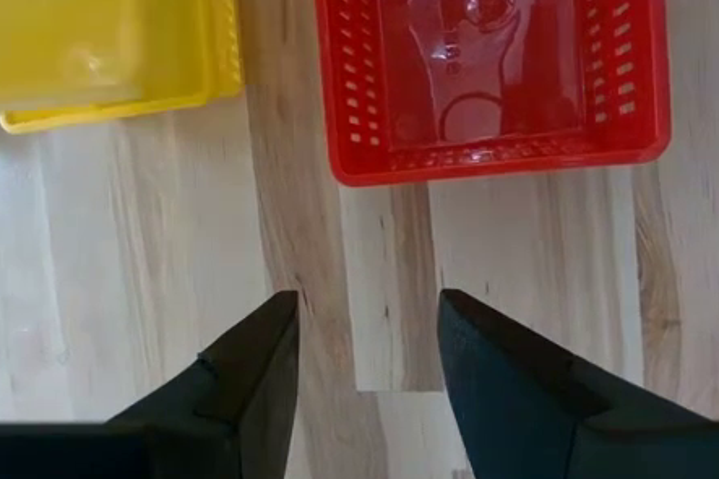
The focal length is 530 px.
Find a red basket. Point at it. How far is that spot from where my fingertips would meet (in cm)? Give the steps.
Where the fingertips would meet: pixel (376, 317), depth ≈ 11.0 cm
Red basket: pixel (494, 25), depth ≈ 23.9 cm
Ahead = object depth - fingertip depth = 23.9 - 11.0 = 12.9 cm
Right of the fingertips ≈ 6.6 cm
Down from the fingertips ≈ -11.1 cm
Total distance = sqrt(ahead^2 + right^2 + down^2) = sqrt(12.9^2 + 6.6^2 + (-11.1)^2) = 18.3 cm
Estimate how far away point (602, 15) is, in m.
0.209
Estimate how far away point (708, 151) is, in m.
0.223
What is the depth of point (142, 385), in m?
0.305
